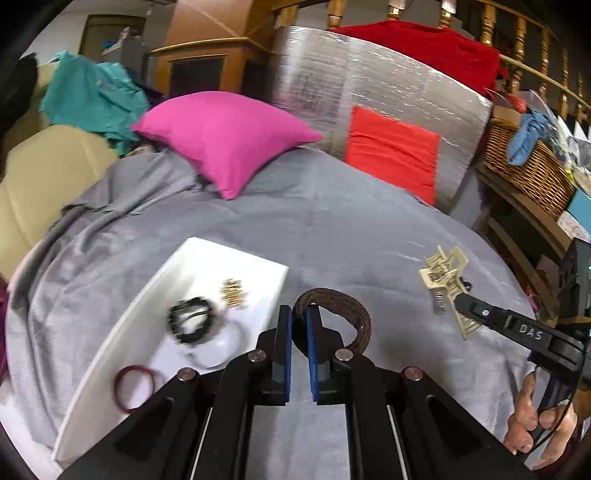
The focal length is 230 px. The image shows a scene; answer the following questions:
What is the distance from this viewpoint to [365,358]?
7.7cm

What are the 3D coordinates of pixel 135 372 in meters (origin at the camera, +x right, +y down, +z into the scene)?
(-0.164, 0.122, 0.165)

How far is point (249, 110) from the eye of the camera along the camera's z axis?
45.4 cm

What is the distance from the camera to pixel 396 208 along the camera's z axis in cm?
61.4

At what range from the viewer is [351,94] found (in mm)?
774

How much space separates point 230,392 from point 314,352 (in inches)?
1.46

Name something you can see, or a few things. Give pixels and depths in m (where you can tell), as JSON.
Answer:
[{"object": "sheet", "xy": [332, 229], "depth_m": 0.452}, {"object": "brown band", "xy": [341, 308]}, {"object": "white tray", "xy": [122, 332], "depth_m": 0.169}]

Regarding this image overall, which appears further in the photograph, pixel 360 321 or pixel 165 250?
pixel 165 250

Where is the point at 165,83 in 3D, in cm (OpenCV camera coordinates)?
(-55.9, -73.3, 64.9)

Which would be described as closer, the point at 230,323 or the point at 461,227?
the point at 230,323

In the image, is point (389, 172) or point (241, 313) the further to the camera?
point (389, 172)

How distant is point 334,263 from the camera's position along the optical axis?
0.372m

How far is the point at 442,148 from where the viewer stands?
2.603 feet

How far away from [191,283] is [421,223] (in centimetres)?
59.0

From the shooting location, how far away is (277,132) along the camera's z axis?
48.1 cm

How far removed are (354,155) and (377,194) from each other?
0.228m

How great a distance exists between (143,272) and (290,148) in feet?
1.517

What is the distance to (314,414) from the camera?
0.599 feet
